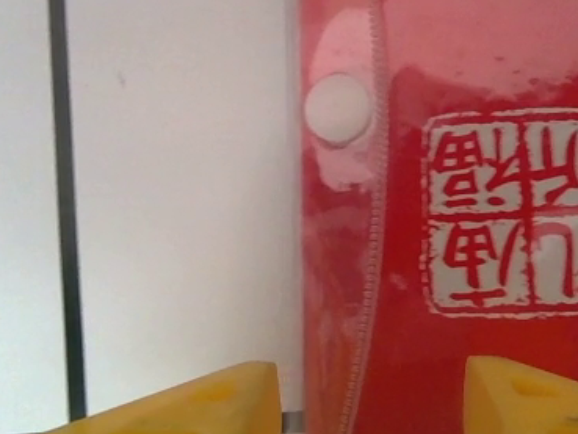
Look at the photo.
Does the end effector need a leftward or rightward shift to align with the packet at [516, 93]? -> Right
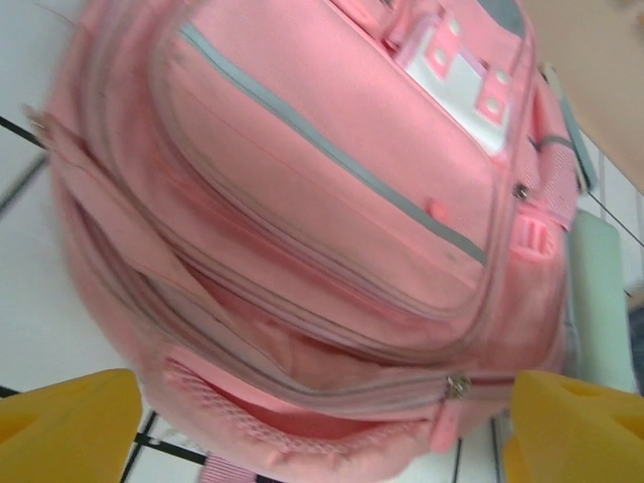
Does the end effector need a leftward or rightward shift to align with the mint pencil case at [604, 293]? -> Right
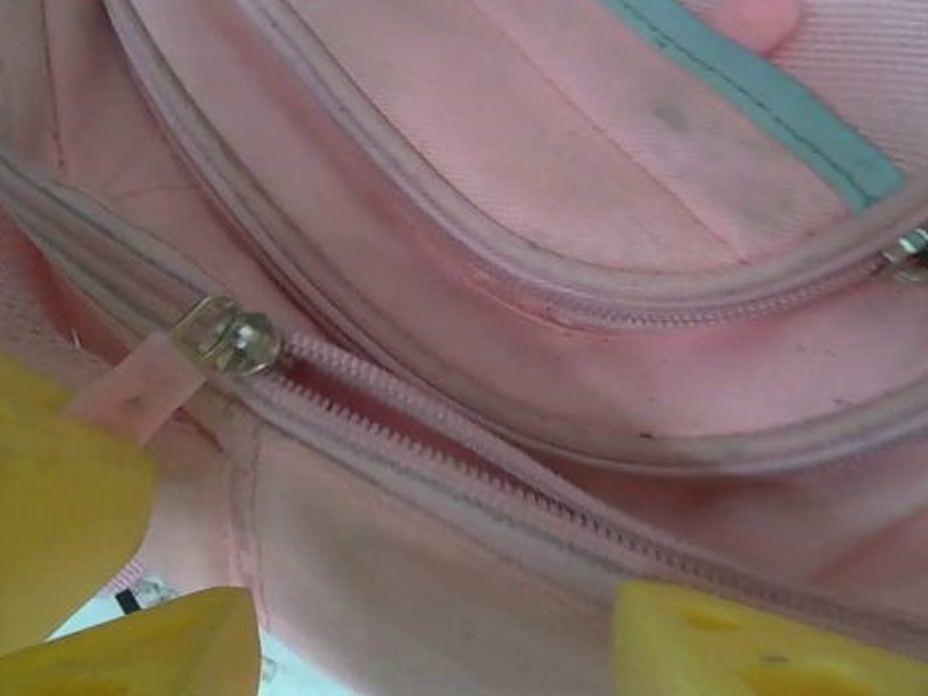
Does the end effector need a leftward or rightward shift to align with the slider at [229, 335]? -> Left
